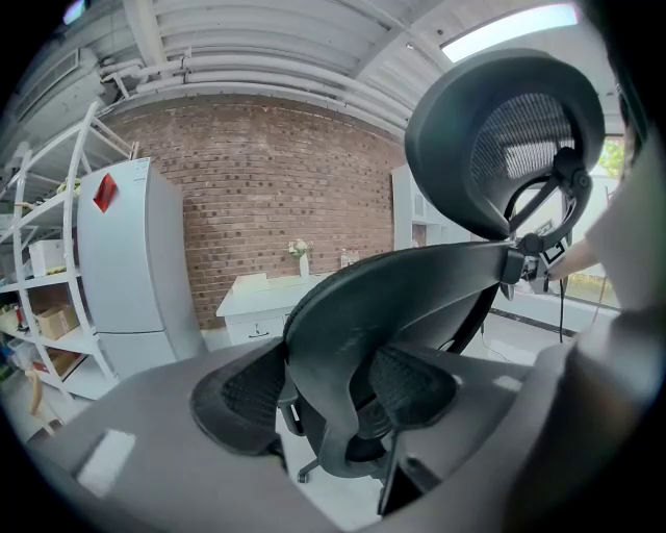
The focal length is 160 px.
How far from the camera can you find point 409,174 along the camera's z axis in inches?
59.40

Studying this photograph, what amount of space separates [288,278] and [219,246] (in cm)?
64.1

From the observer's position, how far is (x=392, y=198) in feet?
6.049

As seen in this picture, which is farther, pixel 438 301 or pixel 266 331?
pixel 266 331

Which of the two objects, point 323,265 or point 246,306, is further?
point 323,265

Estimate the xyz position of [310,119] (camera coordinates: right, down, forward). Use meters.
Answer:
(-0.202, -1.483, 1.265)

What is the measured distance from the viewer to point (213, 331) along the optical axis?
1128 millimetres

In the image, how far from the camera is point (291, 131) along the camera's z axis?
3.987ft

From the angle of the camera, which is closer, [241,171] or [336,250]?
[241,171]

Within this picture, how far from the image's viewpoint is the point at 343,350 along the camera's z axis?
0.270 ft

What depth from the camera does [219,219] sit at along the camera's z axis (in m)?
1.083

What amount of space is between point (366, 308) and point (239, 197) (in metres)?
1.417

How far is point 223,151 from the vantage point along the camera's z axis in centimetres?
99.7

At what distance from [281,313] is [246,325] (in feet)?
0.684

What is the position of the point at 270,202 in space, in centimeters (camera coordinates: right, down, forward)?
(-51.5, -52.4, 124.5)

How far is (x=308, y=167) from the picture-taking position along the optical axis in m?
1.341

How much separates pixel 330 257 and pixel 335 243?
15.7 cm

